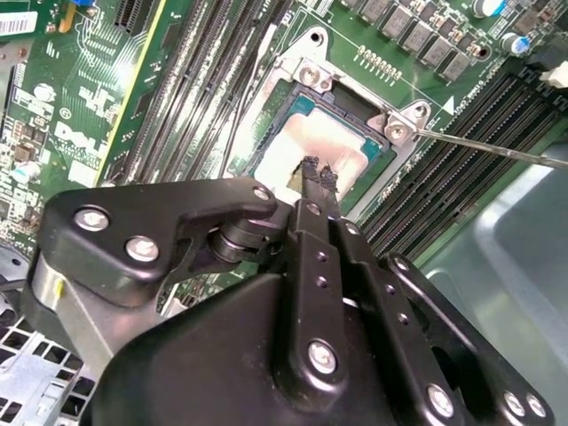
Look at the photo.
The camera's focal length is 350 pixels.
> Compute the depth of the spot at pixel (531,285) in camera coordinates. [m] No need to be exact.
0.14 m.
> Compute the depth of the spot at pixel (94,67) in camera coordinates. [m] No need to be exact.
0.15 m.
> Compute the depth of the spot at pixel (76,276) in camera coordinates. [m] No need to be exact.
0.07 m.
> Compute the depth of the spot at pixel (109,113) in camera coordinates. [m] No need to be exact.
0.16 m.
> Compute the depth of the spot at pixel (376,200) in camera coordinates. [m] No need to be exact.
0.18 m.
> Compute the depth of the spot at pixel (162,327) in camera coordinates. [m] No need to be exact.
0.06 m.
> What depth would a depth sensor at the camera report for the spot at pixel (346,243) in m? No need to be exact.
0.11 m.
